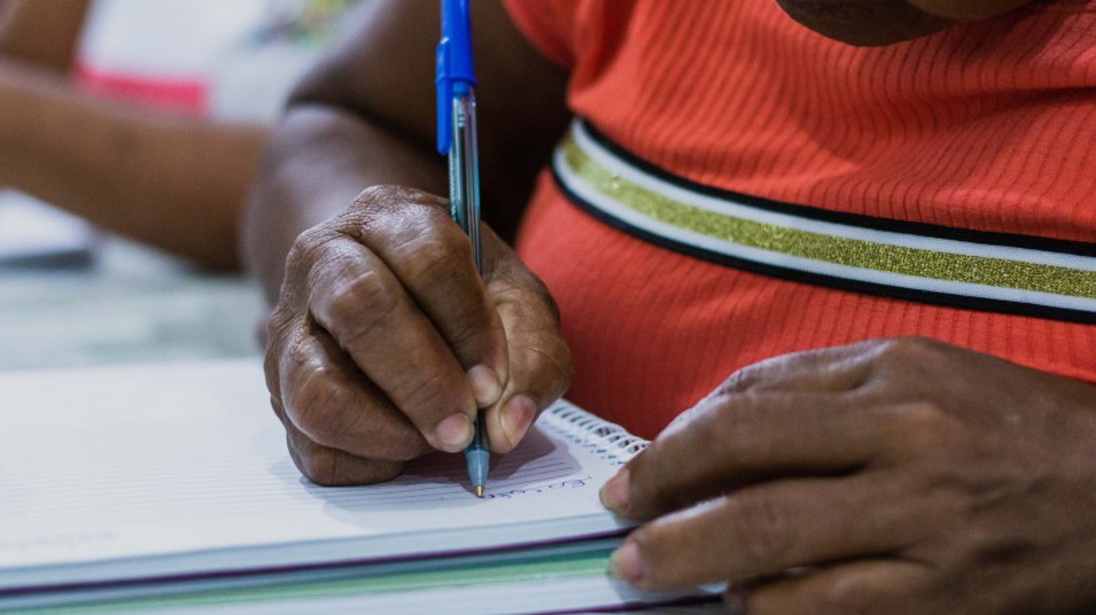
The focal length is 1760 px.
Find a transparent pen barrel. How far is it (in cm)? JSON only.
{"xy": [465, 169], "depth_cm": 60.5}
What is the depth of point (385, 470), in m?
0.569
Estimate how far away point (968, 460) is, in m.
0.491
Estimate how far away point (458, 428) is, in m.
0.551
